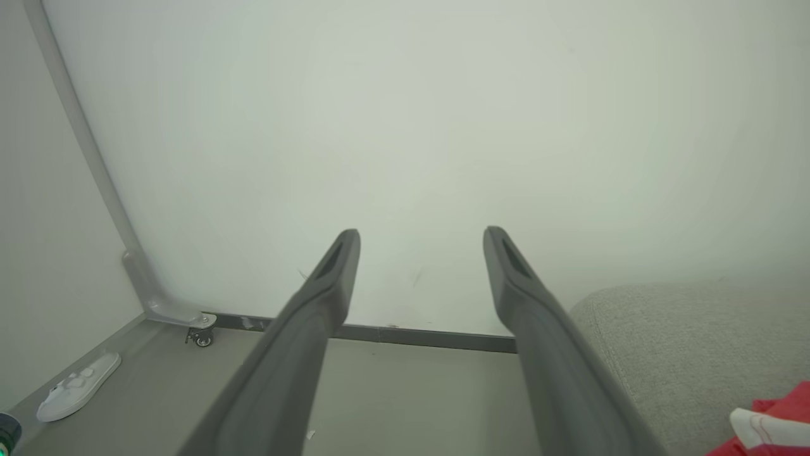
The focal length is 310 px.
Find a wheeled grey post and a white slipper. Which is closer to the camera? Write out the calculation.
Wheeled grey post: at (158, 311), depth ≈ 76.9 cm
White slipper: at (76, 387), depth ≈ 63.5 cm
Compare the depths: 63.5 < 76.9
Answer: white slipper
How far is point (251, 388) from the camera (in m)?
0.060
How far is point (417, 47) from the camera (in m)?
0.462
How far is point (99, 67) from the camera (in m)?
0.583
